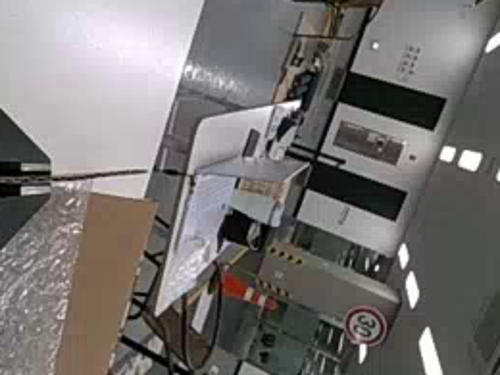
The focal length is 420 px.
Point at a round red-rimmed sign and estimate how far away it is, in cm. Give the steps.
Location: (366, 322)
Endpoints: (347, 322), (387, 328)
Span in the image = √((387 - 347)² + (328 - 322)²) = 40 px
True span ≈ 42.4 cm
Distance = focal length × true span / span in the image = 420 × 42.4 / 40 = 445.2 cm
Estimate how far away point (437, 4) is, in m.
8.651
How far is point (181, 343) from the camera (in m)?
1.810
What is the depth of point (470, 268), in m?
4.826
